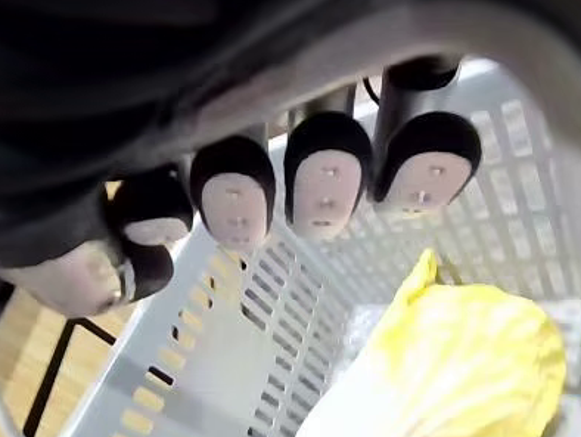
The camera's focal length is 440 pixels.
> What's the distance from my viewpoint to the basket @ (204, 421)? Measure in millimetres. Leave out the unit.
264
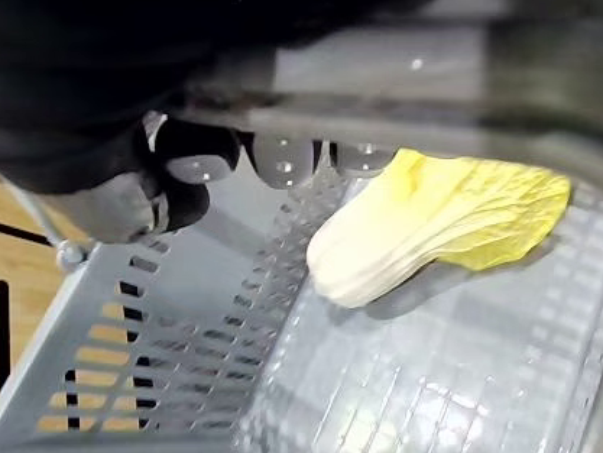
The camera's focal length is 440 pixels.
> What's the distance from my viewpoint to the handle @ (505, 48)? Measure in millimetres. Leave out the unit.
47
